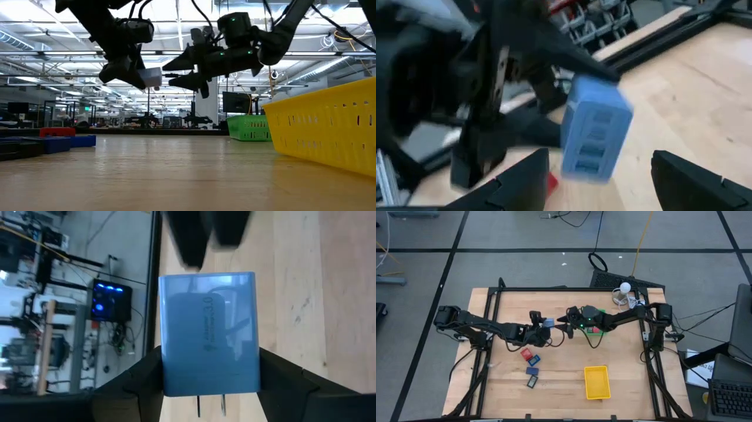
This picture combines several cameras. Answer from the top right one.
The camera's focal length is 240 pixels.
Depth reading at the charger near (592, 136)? About 5 inches.
